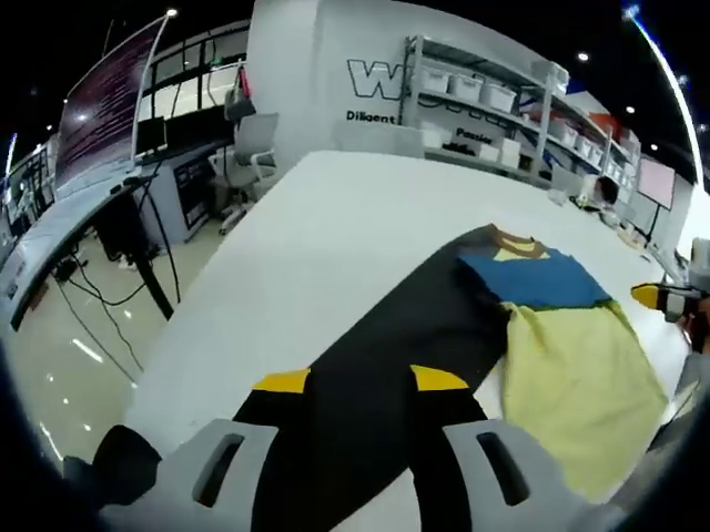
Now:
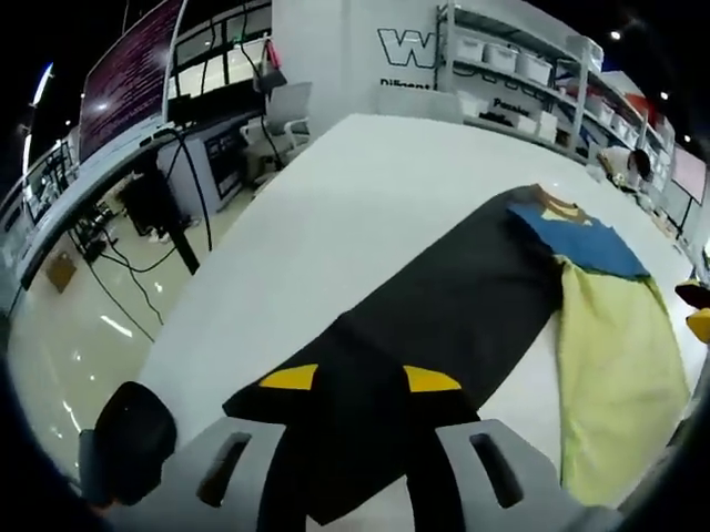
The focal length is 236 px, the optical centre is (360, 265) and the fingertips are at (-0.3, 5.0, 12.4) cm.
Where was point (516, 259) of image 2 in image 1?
[463, 310]
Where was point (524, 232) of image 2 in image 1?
[472, 281]
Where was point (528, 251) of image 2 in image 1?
[475, 300]
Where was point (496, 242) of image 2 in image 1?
[444, 292]
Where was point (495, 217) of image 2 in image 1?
[445, 267]
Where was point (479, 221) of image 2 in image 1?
[429, 270]
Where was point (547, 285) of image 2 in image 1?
[490, 334]
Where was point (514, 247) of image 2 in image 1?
[462, 297]
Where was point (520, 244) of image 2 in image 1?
[468, 294]
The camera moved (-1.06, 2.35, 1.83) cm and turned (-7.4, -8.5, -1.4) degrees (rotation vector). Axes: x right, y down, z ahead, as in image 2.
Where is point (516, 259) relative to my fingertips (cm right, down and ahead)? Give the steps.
In image 1: (463, 310)
Lens distortion: too large to triangulate
Estimated depth: about 18.5 cm
Right of the camera: about 14.6 cm
Down from the camera: about -0.5 cm
From the fingertips = (right, down, depth) - fingertips = (14.6, -0.5, 18.5) - (-0.3, 5.0, 12.4) = (14.9, -5.5, 6.1) cm
Between the fingers? no
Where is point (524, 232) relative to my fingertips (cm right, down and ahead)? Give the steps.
In image 1: (472, 281)
Lens distortion: too large to triangulate
Estimated depth: about 20.9 cm
Right of the camera: about 17.8 cm
Down from the camera: about -3.6 cm
From the fingertips = (right, down, depth) - fingertips = (17.8, -3.6, 20.9) - (-0.3, 5.0, 12.4) = (18.1, -8.6, 8.5) cm
Between the fingers? no
